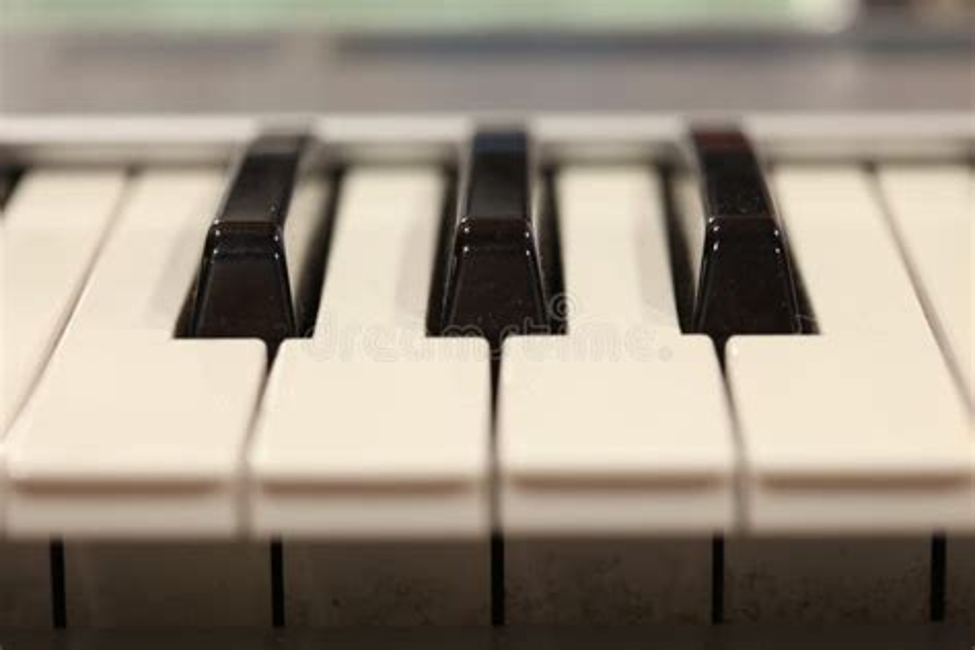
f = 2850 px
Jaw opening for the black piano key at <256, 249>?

0.013 metres

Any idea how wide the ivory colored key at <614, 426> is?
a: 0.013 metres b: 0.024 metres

b

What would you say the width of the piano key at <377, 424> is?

0.023 metres

